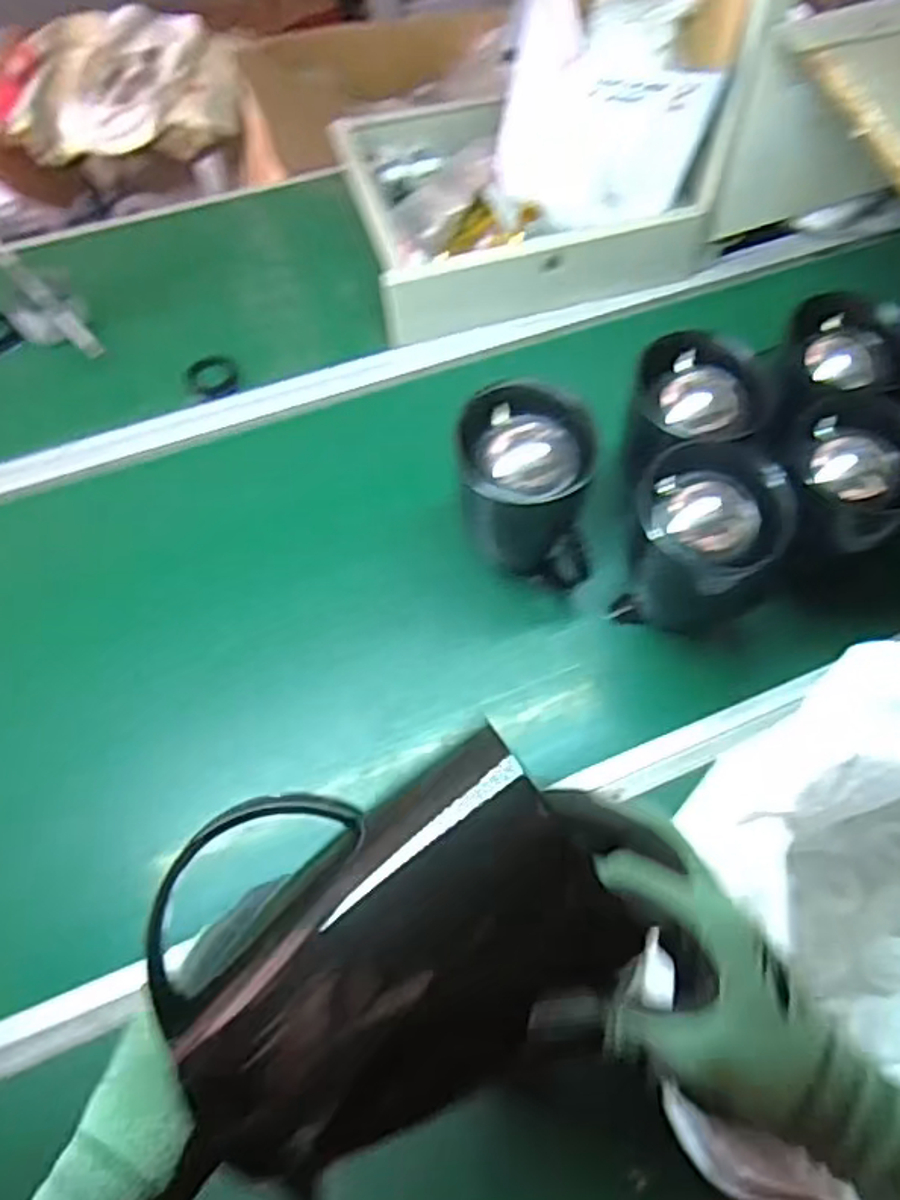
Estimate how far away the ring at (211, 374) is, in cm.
97.4
